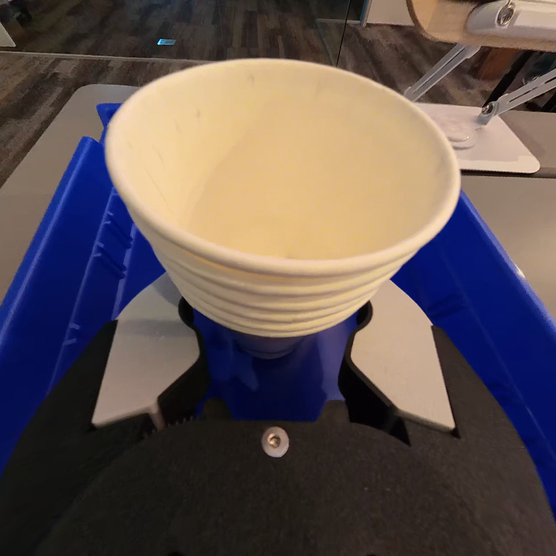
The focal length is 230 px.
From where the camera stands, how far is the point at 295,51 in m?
2.27

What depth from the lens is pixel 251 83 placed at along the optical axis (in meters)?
0.09

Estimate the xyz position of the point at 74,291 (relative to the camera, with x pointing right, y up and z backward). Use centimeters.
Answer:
(-9.5, -0.6, -10.9)

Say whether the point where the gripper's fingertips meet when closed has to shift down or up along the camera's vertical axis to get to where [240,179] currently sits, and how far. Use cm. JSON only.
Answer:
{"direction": "up", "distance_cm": 3.7}

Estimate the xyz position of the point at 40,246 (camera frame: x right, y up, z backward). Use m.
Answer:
(-0.097, 0.013, -0.096)

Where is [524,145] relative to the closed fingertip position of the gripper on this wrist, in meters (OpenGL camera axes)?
(0.374, 0.193, -0.209)

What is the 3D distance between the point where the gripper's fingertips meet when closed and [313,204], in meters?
0.05

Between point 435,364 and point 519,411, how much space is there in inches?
3.05

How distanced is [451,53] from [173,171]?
13.54 inches

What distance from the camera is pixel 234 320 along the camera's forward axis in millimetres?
69

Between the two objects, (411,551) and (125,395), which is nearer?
(411,551)

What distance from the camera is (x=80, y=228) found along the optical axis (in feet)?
0.38

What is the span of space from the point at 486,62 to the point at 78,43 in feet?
11.89

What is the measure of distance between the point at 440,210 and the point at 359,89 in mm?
59

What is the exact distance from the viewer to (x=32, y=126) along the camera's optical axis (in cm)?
146.4

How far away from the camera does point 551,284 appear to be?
9.13 inches

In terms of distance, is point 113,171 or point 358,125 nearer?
point 113,171

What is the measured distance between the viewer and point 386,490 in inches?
1.69

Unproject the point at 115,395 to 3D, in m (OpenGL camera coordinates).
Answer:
(-0.042, -0.031, -0.061)

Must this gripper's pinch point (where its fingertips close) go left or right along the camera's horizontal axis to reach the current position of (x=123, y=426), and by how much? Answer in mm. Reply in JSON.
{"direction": "left", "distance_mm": 36}

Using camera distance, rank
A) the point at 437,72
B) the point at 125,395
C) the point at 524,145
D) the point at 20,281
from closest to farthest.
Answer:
the point at 125,395 < the point at 20,281 < the point at 437,72 < the point at 524,145

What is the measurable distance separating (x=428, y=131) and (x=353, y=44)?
3.44 m

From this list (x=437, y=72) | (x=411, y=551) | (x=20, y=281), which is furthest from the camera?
(x=437, y=72)

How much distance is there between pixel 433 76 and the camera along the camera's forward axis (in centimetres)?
28.0

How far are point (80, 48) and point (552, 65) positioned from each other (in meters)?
4.09

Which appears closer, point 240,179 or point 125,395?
point 125,395

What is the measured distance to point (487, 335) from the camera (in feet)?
0.39
